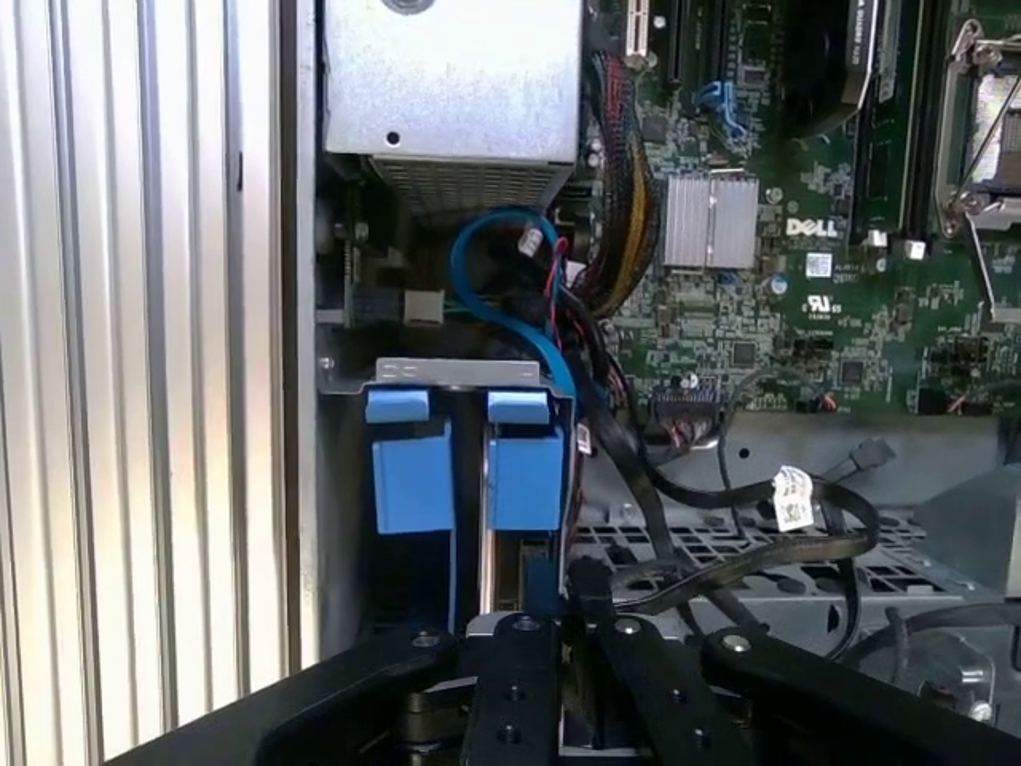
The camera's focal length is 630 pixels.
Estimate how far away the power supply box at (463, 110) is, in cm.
15.2
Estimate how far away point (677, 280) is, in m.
0.31
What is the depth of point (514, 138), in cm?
15.5
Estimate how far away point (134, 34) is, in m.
0.30
